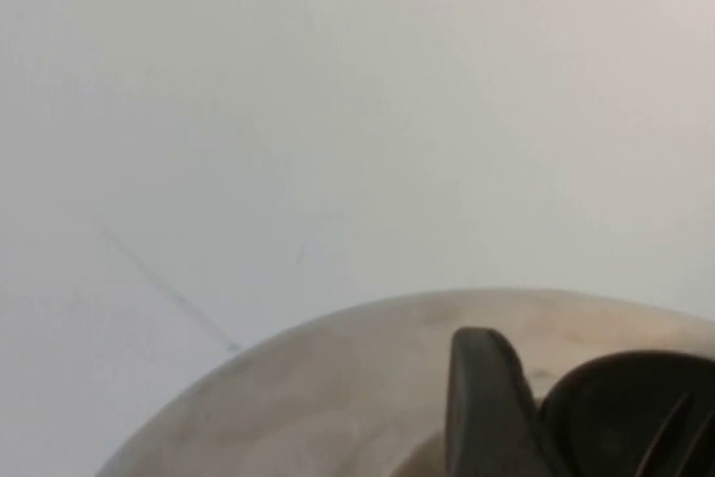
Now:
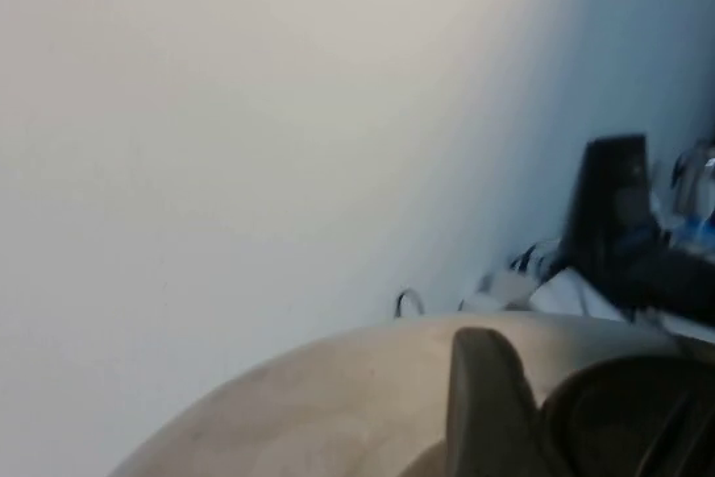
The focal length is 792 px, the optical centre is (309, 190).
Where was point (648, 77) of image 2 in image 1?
out of view
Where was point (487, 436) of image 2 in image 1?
on the gripper
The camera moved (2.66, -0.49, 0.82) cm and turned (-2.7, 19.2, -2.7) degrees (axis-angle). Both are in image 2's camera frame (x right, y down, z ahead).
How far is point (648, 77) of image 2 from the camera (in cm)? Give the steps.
Same point in image 1: out of view, so can't triangulate
Depth by eye ~ 122.9 cm
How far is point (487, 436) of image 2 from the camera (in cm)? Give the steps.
Same point in image 1: it moves with the camera, so can't triangulate
Depth by eye ~ 8.1 cm
